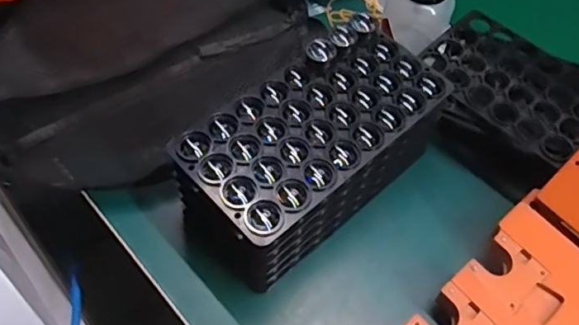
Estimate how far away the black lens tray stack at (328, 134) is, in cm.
40.0
